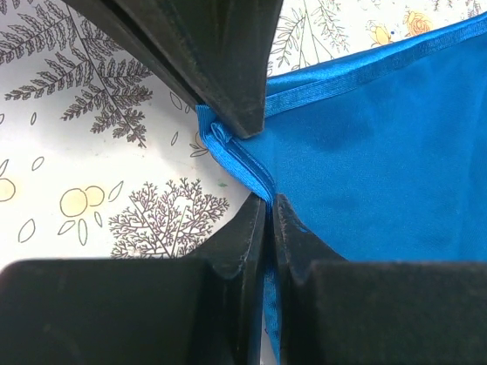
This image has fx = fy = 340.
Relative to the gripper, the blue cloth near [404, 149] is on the right.
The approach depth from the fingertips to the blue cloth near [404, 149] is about 0.051 meters.
